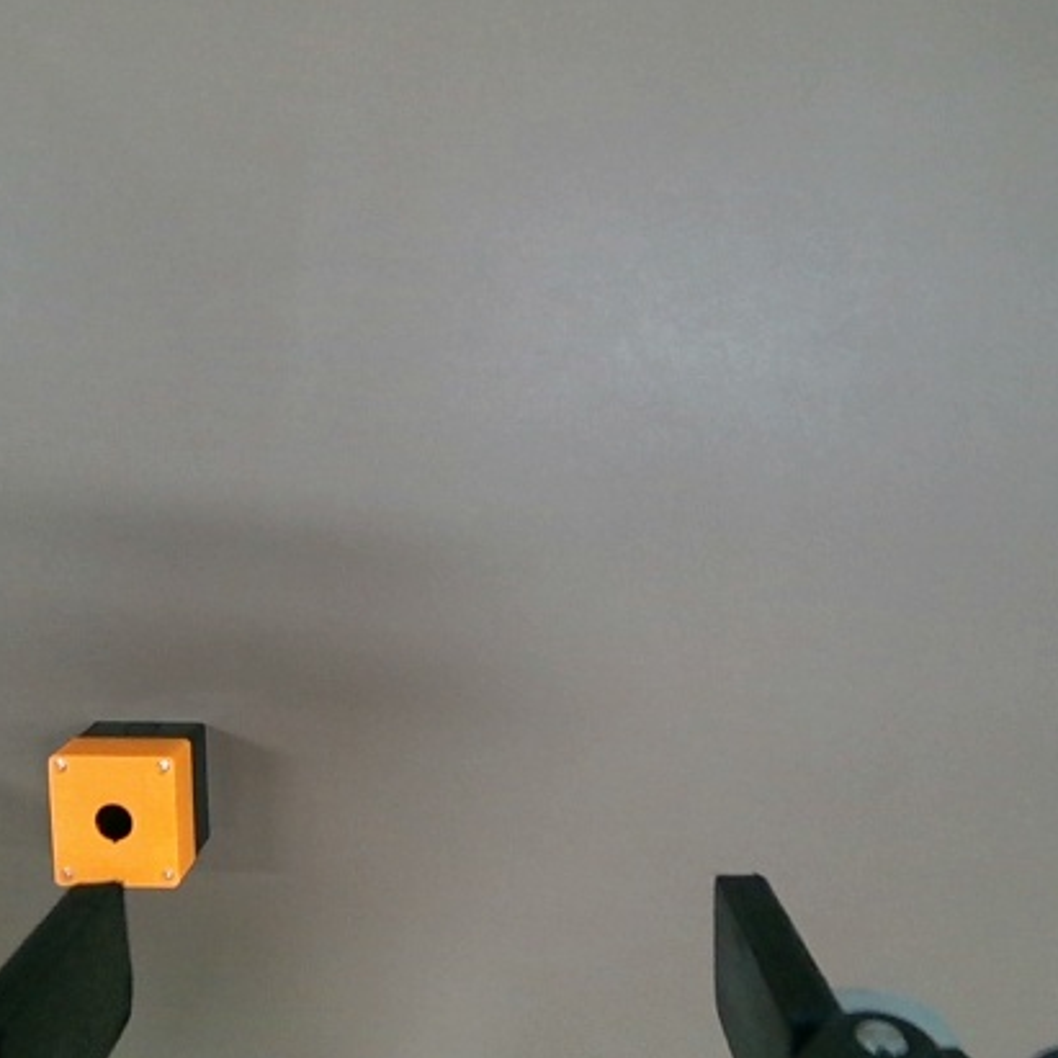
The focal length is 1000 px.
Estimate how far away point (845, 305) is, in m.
0.575
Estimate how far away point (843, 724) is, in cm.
60.9
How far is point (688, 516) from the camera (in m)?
0.594
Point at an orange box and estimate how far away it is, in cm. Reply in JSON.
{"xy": [129, 781], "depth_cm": 55.8}
